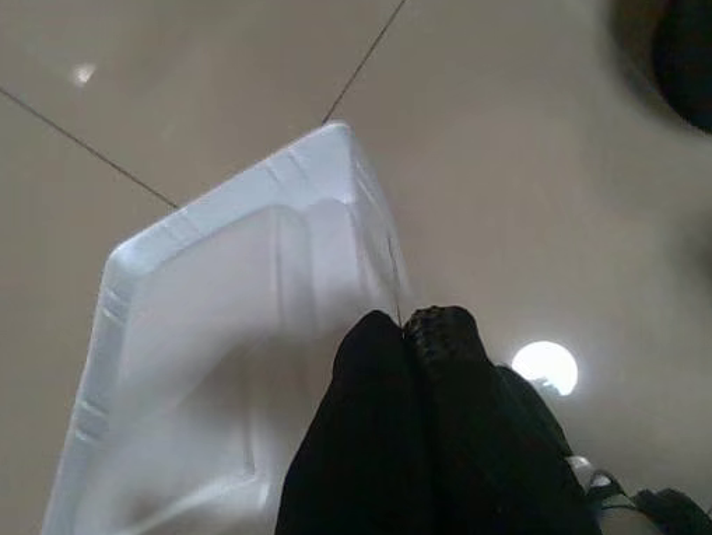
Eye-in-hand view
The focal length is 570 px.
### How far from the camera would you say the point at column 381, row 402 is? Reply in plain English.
Relative to the camera, the point at column 381, row 402 sits at a depth of 7 centimetres.

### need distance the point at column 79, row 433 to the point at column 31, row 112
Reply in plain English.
The segment joining the point at column 79, row 433 and the point at column 31, row 112 has a length of 79 centimetres.

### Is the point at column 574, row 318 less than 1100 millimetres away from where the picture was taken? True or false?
True.

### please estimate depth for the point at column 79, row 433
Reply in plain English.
In camera coordinates, the point at column 79, row 433 has a depth of 17 centimetres.

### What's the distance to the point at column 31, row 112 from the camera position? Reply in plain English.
Along the camera's viewing axis, the point at column 31, row 112 is 81 centimetres out.

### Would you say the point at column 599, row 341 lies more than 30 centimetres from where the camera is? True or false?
True.

